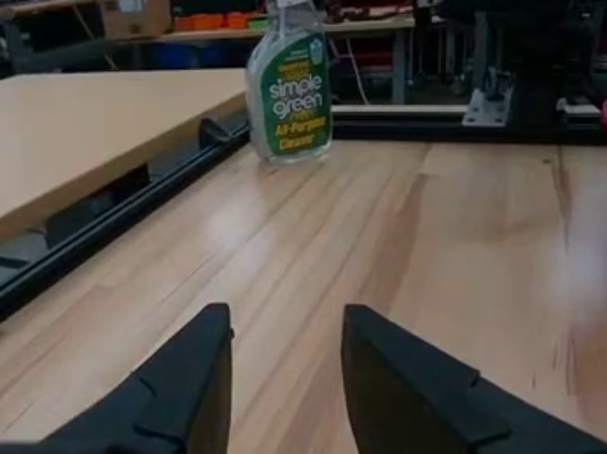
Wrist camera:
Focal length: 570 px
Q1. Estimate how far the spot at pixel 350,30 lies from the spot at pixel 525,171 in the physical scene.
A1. It's about 275.7 cm.

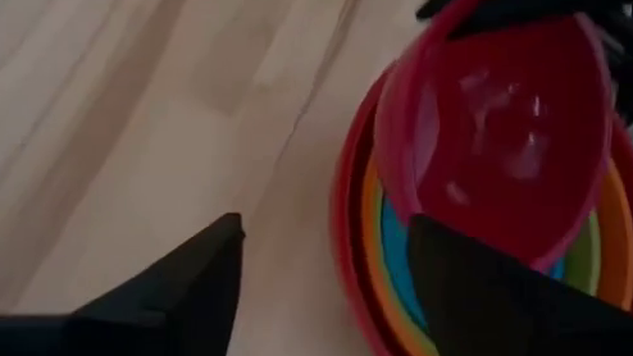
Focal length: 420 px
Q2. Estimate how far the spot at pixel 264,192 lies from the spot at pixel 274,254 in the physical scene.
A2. It's about 4.8 cm.

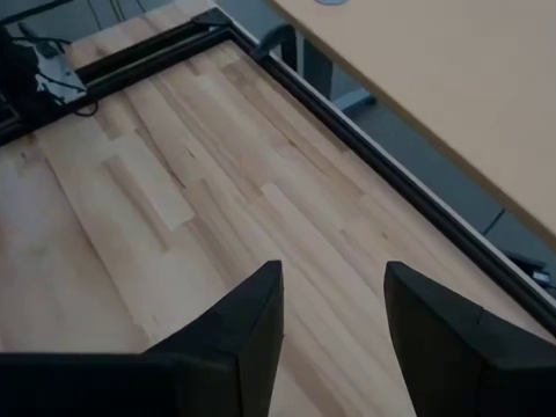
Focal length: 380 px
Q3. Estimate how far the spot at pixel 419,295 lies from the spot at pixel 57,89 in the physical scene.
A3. It's about 71.7 cm.

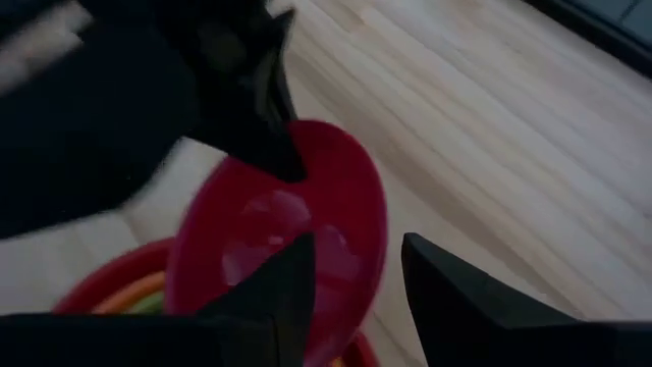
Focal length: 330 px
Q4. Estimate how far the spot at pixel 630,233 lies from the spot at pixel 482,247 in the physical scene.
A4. It's about 13.6 cm.

